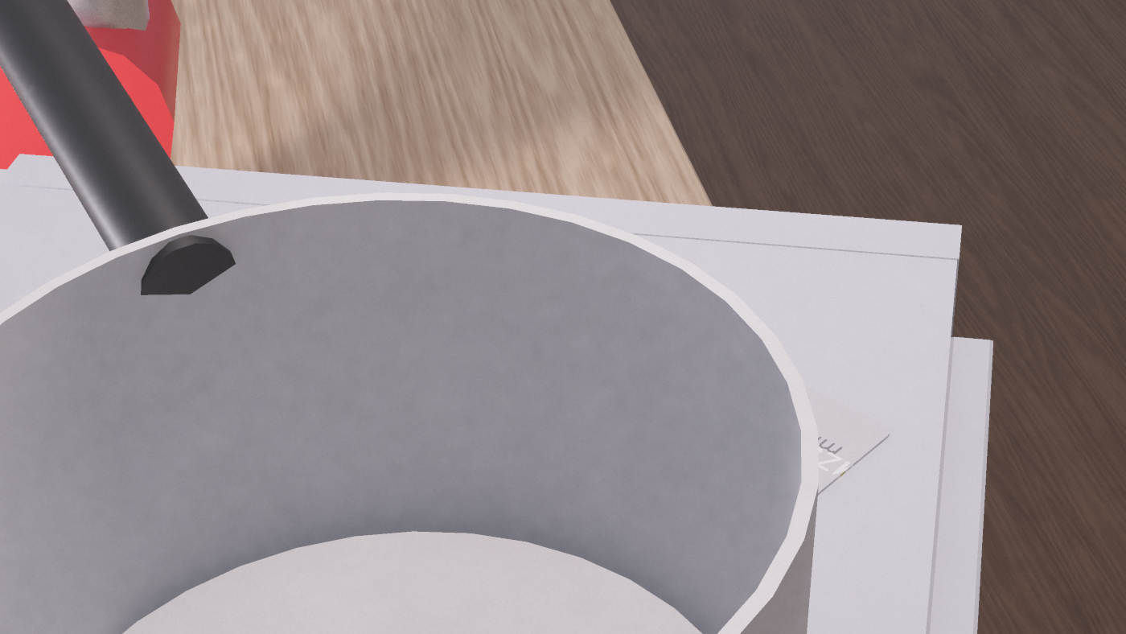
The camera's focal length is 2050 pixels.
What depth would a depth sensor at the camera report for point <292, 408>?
18.2 in
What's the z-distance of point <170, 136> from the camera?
41.7 in
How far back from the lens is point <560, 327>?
17.4 in
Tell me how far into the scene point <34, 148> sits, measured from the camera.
41.5 in
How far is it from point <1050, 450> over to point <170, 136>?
48.1 in
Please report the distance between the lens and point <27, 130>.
41.2 in
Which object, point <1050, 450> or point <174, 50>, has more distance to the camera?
point <1050, 450>
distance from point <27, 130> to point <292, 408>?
24.9 in
